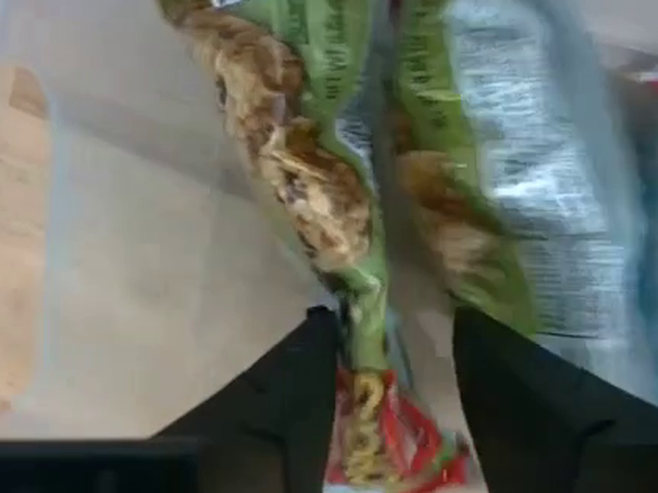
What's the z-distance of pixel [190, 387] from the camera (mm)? Somewhere near 148 millimeters.
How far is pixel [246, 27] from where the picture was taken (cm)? 8.7 centimeters, roughly.
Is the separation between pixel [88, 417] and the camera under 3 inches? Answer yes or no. no
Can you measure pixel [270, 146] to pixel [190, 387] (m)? I get 0.088 meters.
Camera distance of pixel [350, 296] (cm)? About 9.3 centimeters.
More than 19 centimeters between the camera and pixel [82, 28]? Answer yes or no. no
